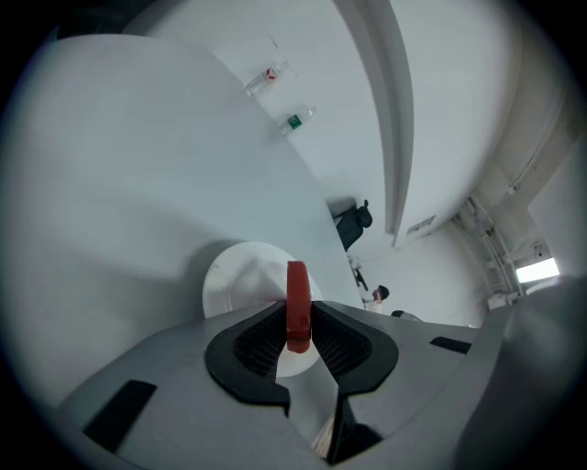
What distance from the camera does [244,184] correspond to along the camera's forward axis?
0.164 meters

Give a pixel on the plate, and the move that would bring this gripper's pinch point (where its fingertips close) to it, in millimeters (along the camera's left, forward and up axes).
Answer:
(230, 280), offset (52, -24, 23)

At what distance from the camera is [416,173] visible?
0.869 meters

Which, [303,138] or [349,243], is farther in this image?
[349,243]

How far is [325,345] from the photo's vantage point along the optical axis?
0.255ft

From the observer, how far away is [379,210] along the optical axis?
1516mm

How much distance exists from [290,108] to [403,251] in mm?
3063

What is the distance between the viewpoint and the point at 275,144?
1.338 ft

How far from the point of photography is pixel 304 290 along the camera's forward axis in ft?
0.321

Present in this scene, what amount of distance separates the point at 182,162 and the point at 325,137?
87.2cm

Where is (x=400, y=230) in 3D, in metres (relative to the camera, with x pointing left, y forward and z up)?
(-1.555, 1.797, 0.061)

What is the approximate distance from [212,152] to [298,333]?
0.629 ft

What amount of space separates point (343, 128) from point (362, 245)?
6.631ft

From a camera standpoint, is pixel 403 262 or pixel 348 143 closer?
pixel 348 143

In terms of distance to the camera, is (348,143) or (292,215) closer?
(292,215)

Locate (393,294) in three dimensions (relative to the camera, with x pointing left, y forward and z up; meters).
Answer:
(-1.872, 2.230, -1.139)

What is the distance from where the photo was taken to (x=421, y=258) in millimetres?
2175

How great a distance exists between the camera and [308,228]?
0.316m
